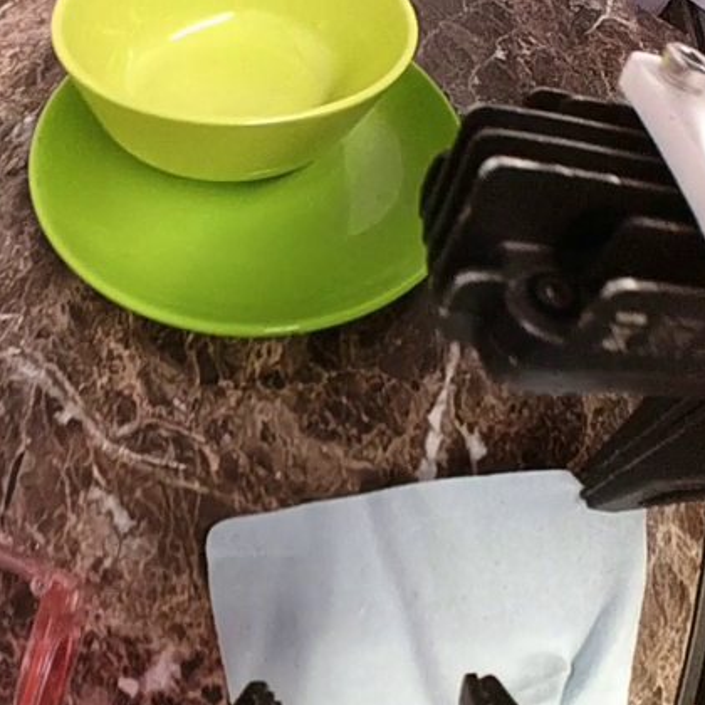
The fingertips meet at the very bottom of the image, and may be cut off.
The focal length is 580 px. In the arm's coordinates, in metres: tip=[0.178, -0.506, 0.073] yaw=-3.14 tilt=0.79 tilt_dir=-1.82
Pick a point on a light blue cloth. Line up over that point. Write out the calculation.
Light blue cloth: pixel (358, 605)
Spot straight below the gripper: (321, 667)
Error right in the picture ≈ 0.011 m
Error up in the picture ≈ 0.017 m
Picture right, in the arm's axes = (cos(yaw), sin(yaw)) = (cos(-3.14), sin(-3.14)) = (-1.000, -0.002)
Picture up, in the arm's axes = (-sin(yaw), cos(yaw)) = (0.002, -1.000)
Move = error right · picture right + error up · picture up = 0.011 · (-1.000, -0.002) + 0.017 · (0.002, -1.000) = (-0.011, -0.017) m
Target = tip + move = (0.178, -0.506) + (-0.011, -0.017) = (0.167, -0.523) m
Distance to move = √((-0.011)² + (-0.017)²) = 0.02025 m
Already lined up (within 0.02 m)? 0.02025 ≥ 0.02, so no
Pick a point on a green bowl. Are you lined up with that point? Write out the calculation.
Green bowl: pixel (219, 86)
Spot straight below the gripper: (321, 667)
Error right in the picture ≈ -0.043 m
Error up in the picture ≈ 0.186 m
Picture right, in the arm's axes = (cos(yaw), sin(yaw)) = (cos(-3.14), sin(-3.14)) = (-1.000, -0.002)
Picture up, in the arm's axes = (-sin(yaw), cos(yaw)) = (0.002, -1.000)
Move = error right · picture right + error up · picture up = -0.043 · (-1.000, -0.002) + 0.186 · (0.002, -1.000) = (0.043, -0.186) m
Target = tip + move = (0.178, -0.506) + (0.043, -0.186) = (0.221, -0.692) m
Distance to move = √(0.043² + (-0.186)²) = 0.191 m
Lined up (within 0.02 m)? 0.191 ≥ 0.02, so no
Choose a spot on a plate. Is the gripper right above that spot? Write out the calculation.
Plate: pixel (309, 249)
Spot straight below the gripper: (321, 667)
Error right in the picture ≈ -0.006 m
Error up in the picture ≈ 0.124 m
Picture right, in the arm's axes = (cos(yaw), sin(yaw)) = (cos(-3.14), sin(-3.14)) = (-1.000, -0.002)
Picture up, in the arm's axes = (-sin(yaw), cos(yaw)) = (0.002, -1.000)
Move = error right · picture right + error up · picture up = -0.006 · (-1.000, -0.002) + 0.124 · (0.002, -1.000) = (0.006, -0.124) m
Target = tip + move = (0.178, -0.506) + (0.006, -0.124) = (0.184, -0.630) m
Distance to move = √(0.006² + (-0.124)²) = 0.124 m
Lined up (within 0.02 m)? 0.124 ≥ 0.02, so no
